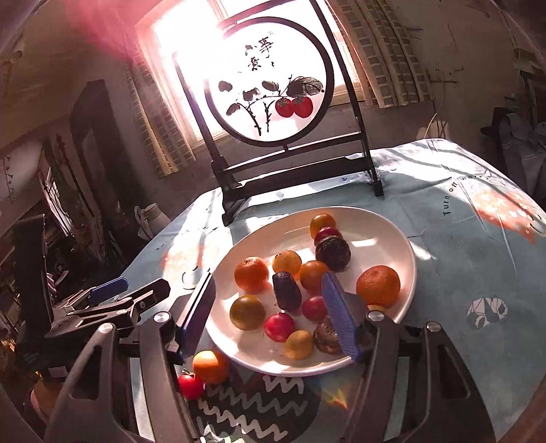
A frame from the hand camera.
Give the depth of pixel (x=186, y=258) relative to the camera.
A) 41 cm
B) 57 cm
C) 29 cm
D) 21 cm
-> A
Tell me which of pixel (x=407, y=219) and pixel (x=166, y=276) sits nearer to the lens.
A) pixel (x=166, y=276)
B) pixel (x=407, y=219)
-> B
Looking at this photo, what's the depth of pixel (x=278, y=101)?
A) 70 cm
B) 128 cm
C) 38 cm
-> C
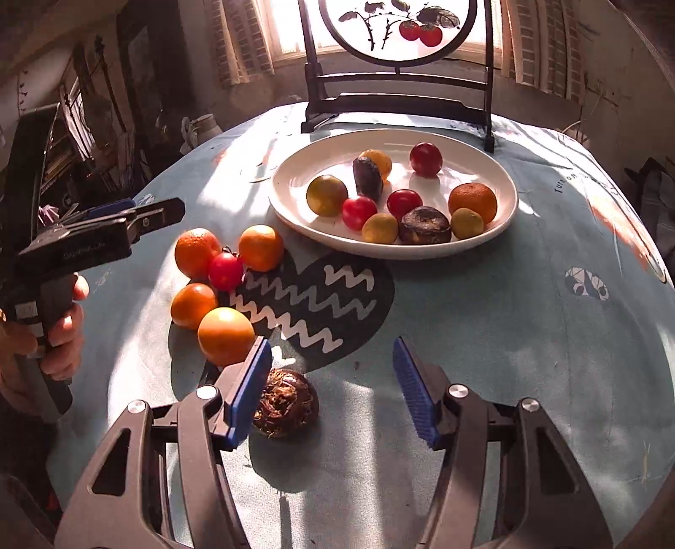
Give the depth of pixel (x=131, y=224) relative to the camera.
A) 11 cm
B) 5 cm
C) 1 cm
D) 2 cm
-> A
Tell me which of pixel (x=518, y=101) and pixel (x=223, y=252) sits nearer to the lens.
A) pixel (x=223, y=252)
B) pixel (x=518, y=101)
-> A
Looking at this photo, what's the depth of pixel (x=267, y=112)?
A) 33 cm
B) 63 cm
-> B
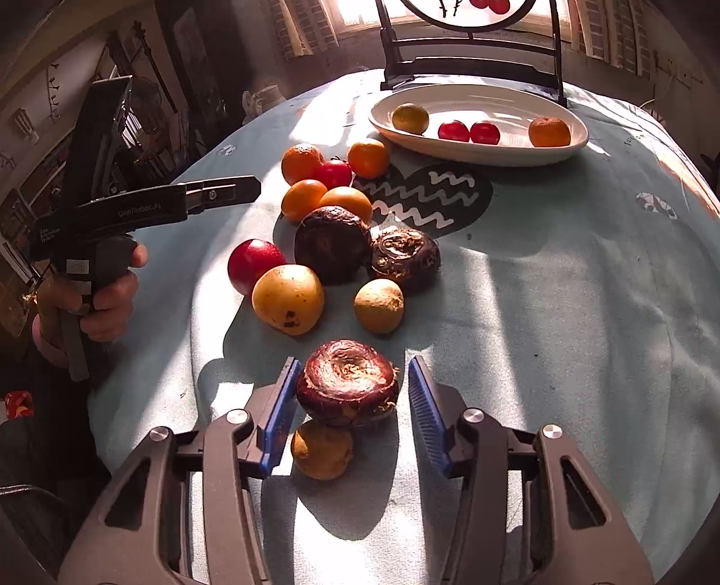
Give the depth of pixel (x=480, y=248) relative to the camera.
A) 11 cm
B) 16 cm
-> B
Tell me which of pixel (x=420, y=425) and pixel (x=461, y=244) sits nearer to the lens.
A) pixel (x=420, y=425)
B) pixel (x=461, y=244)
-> A
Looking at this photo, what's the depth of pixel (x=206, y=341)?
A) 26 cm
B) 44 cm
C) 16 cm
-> C
